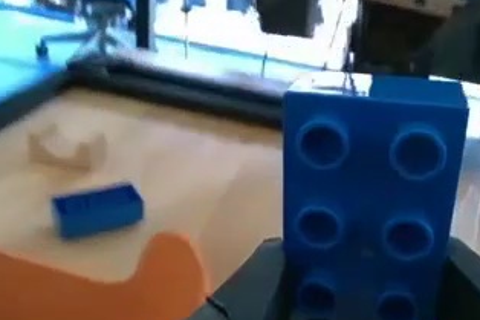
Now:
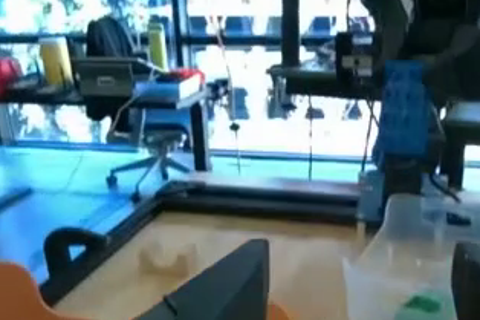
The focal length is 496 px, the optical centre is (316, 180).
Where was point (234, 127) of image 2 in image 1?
[185, 10]
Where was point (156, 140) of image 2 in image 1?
[96, 11]
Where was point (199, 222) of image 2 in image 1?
[117, 107]
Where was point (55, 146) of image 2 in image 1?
out of view
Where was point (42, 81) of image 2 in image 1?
out of view
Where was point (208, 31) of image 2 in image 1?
out of view
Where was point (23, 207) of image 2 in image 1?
out of view
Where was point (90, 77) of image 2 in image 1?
out of view
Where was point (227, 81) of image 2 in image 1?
out of view
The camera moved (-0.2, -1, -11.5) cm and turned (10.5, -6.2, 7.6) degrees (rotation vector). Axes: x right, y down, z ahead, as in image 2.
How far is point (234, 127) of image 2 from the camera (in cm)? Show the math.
Same point in image 1: (185, 10)
Lens distortion: small
Without the rotation = (185, 10) rotated by (-10.5, 6.2, -7.6) degrees = (231, 123)
Shift in y = 123 - 127 = -4 px, too small to triangulate
Depth ~ 339.3 cm
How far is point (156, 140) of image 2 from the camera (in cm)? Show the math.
Same point in image 1: (96, 11)
Lens distortion: small
Without the rotation = (96, 11) rotated by (-10.5, 6.2, -7.6) degrees = (152, 136)
Shift in x = 152 - 156 = -4 px, too small to triangulate
Depth ~ 309.3 cm
